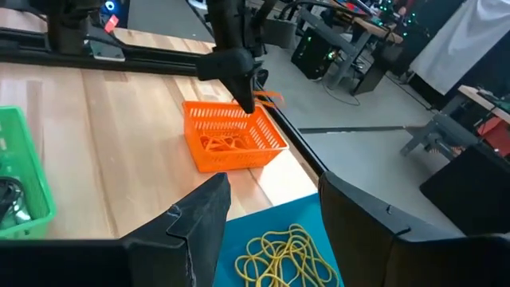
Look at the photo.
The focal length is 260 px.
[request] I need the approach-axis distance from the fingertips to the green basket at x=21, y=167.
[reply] ~15.7 centimeters
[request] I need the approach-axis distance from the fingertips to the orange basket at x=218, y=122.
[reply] ~34.4 centimeters
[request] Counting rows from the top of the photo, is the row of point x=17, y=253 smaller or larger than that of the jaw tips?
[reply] larger
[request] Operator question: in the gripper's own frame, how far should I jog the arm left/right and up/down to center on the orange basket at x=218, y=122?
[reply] left 7.3 centimeters / down 7.4 centimeters
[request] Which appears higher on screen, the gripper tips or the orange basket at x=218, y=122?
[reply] the orange basket at x=218, y=122
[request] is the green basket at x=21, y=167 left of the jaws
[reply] yes
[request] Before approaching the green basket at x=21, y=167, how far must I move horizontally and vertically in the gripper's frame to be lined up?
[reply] left 26.4 centimeters / down 7.1 centimeters
